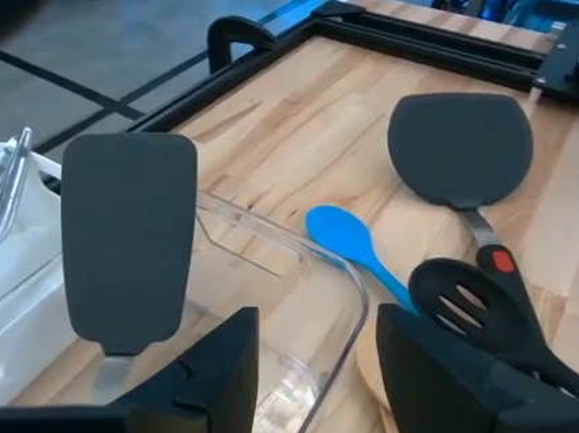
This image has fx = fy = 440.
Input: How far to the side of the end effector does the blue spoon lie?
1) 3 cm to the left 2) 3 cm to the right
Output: 2
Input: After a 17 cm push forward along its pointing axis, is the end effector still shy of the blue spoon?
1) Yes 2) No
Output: 1
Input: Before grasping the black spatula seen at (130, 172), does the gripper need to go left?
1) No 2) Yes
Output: 2
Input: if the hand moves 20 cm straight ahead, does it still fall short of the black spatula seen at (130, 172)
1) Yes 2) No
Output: 2
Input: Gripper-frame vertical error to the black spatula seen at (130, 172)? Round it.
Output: 1 cm up
